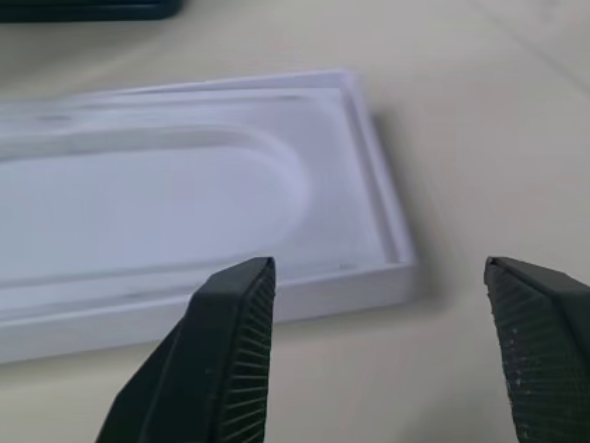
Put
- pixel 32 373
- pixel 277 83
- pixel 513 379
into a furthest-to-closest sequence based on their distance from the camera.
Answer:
pixel 277 83
pixel 32 373
pixel 513 379

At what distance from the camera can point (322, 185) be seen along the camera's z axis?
0.656ft

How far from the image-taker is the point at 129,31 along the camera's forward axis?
0.286 m

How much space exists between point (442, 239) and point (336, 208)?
38mm

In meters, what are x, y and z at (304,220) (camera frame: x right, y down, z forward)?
(0.003, 0.000, 0.191)

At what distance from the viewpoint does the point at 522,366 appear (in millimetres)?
81

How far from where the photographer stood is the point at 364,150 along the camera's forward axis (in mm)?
206

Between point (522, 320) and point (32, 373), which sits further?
point (32, 373)

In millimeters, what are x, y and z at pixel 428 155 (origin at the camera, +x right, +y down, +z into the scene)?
(52, -25, 212)

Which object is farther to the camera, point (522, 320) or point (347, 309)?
point (347, 309)

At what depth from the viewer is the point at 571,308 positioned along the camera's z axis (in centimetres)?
7.0

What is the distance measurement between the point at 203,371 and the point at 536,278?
2.01 inches

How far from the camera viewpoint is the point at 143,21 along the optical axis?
11.48 inches

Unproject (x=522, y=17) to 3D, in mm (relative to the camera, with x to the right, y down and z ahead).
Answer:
(117, -105, 277)

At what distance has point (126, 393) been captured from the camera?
0.217ft

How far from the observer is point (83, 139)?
0.684 feet

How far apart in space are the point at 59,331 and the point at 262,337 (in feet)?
0.327

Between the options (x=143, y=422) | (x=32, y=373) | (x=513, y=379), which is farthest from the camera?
(x=32, y=373)

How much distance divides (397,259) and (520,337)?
0.092m

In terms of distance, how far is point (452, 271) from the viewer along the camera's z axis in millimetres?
172

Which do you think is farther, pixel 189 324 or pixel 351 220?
pixel 351 220

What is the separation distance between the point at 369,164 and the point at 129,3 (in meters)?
0.156

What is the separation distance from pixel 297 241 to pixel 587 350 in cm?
12.6
